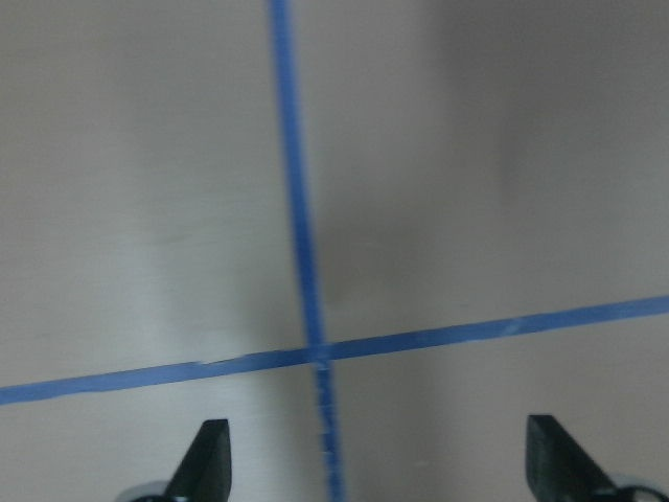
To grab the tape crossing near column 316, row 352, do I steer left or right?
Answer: Left.
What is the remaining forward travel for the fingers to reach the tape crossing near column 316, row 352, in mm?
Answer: ~96 mm.
